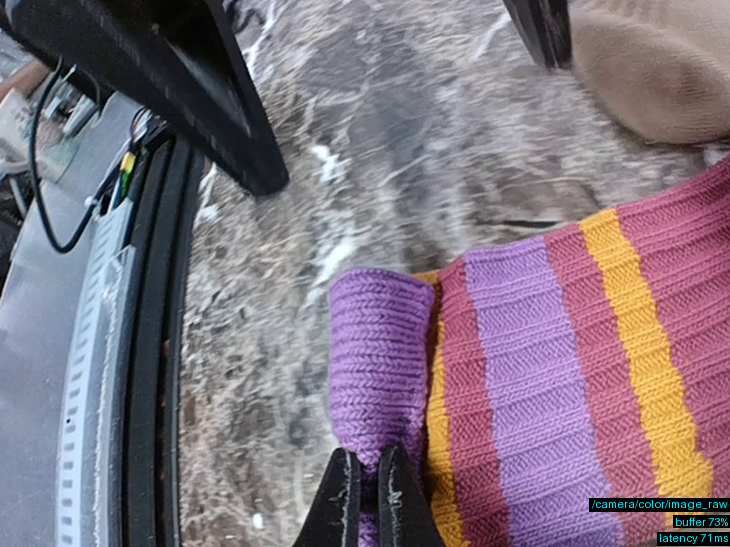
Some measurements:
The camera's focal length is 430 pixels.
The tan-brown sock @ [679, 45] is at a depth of 8.6 centimeters.
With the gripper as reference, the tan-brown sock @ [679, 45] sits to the right.
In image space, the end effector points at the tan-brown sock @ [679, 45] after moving up.
